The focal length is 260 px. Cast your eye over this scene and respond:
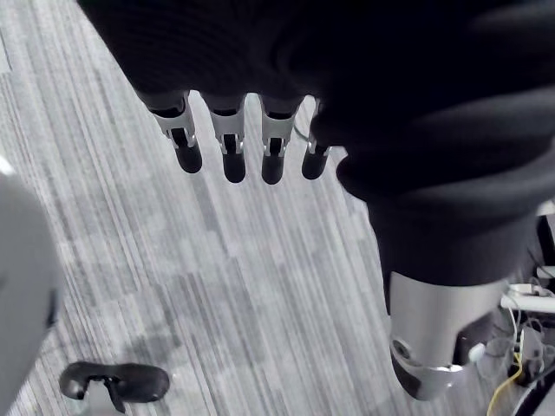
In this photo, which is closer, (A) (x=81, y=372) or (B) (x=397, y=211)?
(B) (x=397, y=211)

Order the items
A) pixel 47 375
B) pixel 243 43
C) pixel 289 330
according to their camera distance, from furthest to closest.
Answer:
1. pixel 289 330
2. pixel 47 375
3. pixel 243 43

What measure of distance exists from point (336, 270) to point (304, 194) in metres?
0.242

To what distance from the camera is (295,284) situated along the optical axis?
0.698 m

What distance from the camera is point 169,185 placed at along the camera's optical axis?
22.71 inches

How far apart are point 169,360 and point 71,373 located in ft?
0.542

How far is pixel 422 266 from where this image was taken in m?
0.075

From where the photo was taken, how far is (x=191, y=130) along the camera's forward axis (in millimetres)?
141

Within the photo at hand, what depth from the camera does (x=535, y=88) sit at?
46 mm

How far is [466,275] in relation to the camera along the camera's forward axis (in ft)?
0.234

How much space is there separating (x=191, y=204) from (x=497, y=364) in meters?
1.345

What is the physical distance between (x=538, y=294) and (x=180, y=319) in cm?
136.2

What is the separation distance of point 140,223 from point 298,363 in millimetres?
519

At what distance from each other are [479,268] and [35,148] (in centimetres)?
67.4

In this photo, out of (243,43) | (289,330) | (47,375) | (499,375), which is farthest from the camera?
(499,375)

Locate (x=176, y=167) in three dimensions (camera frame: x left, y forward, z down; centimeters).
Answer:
(24.2, 58.7, -10.7)

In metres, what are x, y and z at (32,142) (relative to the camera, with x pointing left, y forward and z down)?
(0.466, 0.481, -0.135)

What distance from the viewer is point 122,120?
547 millimetres

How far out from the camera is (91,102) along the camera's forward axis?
52.6 centimetres

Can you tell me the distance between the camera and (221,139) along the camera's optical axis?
157 millimetres

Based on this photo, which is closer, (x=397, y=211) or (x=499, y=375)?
(x=397, y=211)

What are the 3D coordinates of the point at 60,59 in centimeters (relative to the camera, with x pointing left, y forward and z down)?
(44.1, 51.0, -30.6)

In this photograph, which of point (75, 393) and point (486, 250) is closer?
point (486, 250)
